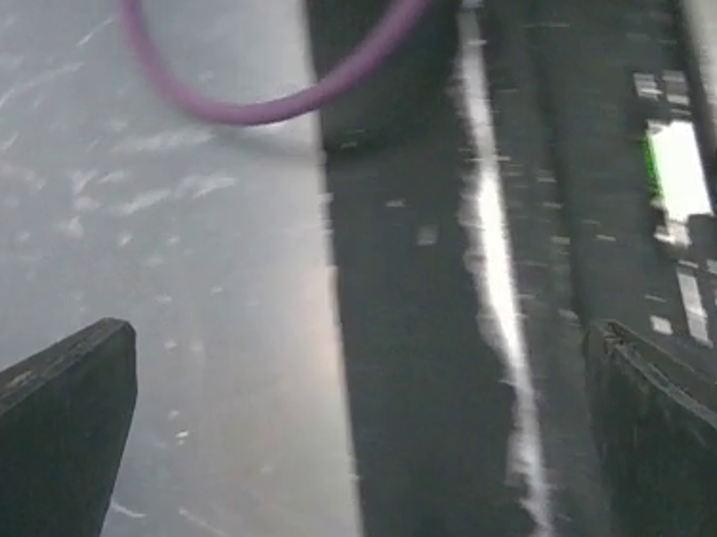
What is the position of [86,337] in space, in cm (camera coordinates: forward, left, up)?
(13.5, 4.3, -1.1)

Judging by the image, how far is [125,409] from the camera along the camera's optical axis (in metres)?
0.148

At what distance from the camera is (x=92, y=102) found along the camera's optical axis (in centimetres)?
30.8

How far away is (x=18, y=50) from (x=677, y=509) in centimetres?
30.3

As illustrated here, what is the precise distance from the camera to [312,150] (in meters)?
0.278

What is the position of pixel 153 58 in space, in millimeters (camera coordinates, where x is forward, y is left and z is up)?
(301, 74, 77)

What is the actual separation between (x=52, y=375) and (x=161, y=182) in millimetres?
184

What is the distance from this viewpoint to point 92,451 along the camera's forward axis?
0.431 feet

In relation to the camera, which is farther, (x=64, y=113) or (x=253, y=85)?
(x=64, y=113)

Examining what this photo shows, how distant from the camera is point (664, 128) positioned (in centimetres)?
25.1

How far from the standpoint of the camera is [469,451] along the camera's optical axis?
0.244m

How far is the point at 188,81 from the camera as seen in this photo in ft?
0.977

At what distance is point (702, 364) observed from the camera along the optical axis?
23.4 centimetres

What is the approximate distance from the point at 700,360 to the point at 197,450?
0.512 ft

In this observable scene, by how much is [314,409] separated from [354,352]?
2.2cm

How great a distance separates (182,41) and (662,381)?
0.241m

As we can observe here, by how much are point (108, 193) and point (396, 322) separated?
11.7 centimetres

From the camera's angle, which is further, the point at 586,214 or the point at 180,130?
the point at 180,130

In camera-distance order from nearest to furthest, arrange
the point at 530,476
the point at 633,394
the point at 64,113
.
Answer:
the point at 633,394 < the point at 530,476 < the point at 64,113

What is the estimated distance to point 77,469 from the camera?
12.4 centimetres

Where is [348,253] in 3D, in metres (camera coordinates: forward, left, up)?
(0.267, 0.003, 0.005)

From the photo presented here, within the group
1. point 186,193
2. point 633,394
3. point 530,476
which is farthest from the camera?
point 186,193

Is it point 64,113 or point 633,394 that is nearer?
point 633,394
